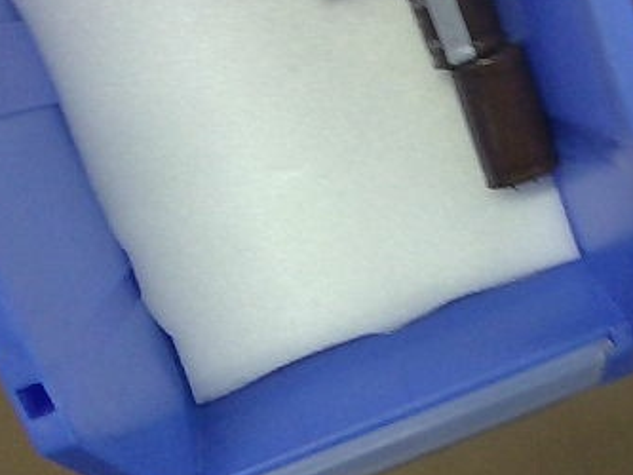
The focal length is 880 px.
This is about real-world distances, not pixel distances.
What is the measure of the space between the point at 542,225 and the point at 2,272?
20.8cm

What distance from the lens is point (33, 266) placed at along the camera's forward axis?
11.01 inches

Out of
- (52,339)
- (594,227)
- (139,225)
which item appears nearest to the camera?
(52,339)

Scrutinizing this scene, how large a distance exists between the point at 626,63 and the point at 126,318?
0.20m

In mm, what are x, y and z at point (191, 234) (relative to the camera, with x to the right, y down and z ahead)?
(-50, -1, 360)

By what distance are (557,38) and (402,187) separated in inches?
4.10

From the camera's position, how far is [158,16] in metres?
0.34

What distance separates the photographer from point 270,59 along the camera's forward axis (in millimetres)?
345

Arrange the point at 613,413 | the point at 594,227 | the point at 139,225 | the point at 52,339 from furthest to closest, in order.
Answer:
the point at 613,413 → the point at 139,225 → the point at 594,227 → the point at 52,339

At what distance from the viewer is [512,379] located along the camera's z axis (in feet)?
1.05

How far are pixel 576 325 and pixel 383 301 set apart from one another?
0.267 feet

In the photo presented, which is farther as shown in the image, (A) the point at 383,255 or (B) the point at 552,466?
(B) the point at 552,466

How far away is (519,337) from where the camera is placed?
337 mm

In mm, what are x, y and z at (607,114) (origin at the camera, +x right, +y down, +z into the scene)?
(86, -36, 253)

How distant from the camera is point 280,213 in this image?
1.180 ft

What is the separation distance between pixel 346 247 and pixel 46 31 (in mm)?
144

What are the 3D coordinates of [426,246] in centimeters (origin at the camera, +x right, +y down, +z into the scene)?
(4.6, 0.4, 36.3)

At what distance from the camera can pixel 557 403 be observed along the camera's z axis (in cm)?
40.8

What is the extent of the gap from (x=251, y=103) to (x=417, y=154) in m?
0.07

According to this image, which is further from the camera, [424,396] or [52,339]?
[424,396]

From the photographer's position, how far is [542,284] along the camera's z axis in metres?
0.36

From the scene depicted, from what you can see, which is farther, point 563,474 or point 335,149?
point 563,474

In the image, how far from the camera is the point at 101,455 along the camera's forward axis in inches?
10.88
